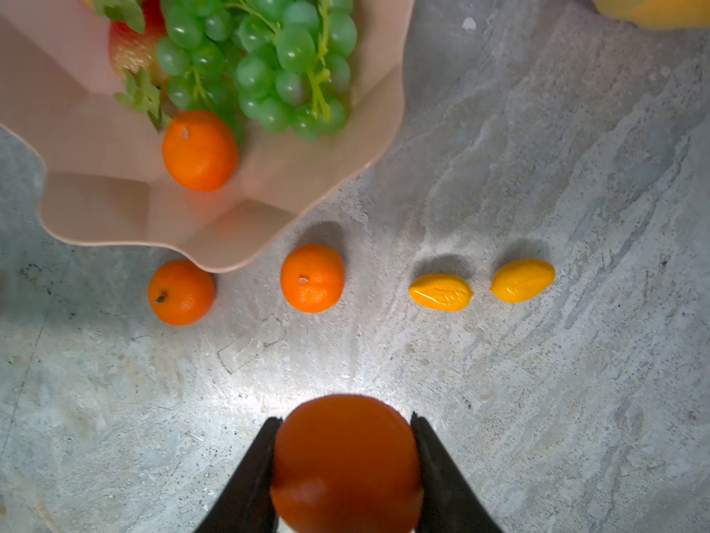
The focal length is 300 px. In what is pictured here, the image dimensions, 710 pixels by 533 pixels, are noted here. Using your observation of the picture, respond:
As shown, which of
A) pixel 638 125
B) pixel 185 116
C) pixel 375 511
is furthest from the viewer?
pixel 638 125

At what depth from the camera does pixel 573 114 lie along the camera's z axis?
7.68 inches

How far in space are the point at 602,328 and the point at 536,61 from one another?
6.60 inches

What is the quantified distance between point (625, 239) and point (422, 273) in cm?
12.9

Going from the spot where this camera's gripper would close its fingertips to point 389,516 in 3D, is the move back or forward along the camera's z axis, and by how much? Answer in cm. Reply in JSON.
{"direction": "back", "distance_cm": 2.6}

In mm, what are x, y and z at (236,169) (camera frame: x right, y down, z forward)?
(-78, -59, 192)

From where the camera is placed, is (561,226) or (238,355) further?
(238,355)

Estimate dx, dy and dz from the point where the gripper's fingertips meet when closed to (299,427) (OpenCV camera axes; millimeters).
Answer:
(-10, -11, -18)

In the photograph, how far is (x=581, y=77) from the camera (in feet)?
0.63

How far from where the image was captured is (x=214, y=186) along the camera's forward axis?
17.4cm

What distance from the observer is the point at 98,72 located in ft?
0.61

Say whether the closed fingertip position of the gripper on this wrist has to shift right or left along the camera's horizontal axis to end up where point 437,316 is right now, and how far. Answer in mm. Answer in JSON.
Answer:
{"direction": "right", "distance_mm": 61}

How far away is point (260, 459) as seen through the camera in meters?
0.07

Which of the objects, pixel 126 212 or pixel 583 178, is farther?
pixel 583 178

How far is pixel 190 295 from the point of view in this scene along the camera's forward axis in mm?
192

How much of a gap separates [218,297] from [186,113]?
0.12 meters

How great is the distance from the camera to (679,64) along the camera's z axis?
18.9 cm

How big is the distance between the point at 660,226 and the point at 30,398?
1.561 ft

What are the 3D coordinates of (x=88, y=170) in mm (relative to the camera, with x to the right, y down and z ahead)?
(-158, -53, 171)

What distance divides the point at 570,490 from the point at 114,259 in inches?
14.30

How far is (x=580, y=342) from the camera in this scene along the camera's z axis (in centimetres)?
20.5

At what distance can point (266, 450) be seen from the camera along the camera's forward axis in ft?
0.25

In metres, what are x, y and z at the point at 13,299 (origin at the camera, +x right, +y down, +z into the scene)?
(-0.274, 0.025, 0.230)

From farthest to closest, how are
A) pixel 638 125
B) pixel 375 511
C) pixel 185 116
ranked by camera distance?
pixel 638 125 → pixel 185 116 → pixel 375 511

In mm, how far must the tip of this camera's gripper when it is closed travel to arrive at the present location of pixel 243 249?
94

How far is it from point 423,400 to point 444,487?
151mm

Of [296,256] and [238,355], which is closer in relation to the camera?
[296,256]
